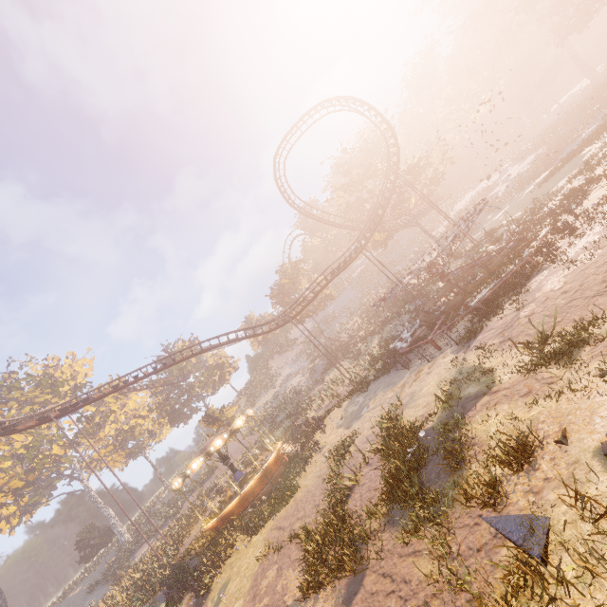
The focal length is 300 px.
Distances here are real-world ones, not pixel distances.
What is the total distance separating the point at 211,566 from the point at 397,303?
30563 millimetres

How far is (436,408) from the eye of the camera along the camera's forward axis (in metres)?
10.9

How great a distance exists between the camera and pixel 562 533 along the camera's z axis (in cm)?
465

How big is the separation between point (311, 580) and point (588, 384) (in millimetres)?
8305

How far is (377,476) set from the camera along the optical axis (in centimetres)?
1070

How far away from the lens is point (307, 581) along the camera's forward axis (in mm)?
8805

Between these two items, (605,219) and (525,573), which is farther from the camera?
(605,219)

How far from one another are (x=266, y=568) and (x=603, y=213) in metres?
20.4

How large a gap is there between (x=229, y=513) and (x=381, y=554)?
16.5 m

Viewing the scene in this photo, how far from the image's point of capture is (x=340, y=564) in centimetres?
830

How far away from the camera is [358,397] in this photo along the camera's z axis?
74.1 feet

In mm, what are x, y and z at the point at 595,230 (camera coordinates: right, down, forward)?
(12072, -3003, 12562)

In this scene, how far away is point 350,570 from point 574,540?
209 inches

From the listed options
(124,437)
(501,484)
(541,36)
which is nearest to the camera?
(501,484)

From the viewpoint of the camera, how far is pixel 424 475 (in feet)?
27.0

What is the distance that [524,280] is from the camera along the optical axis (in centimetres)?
1373

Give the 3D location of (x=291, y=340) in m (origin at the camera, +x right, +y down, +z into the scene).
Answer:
(-3.02, 9.31, 77.38)

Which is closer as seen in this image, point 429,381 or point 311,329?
point 429,381

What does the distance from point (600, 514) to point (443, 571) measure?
296cm

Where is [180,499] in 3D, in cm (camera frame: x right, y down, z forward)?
(-1724, 2749, 4259)

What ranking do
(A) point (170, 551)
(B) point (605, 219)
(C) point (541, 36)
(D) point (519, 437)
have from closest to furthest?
1. (D) point (519, 437)
2. (B) point (605, 219)
3. (A) point (170, 551)
4. (C) point (541, 36)

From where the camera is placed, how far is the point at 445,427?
9.11 meters

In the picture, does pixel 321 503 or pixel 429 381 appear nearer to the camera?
pixel 321 503
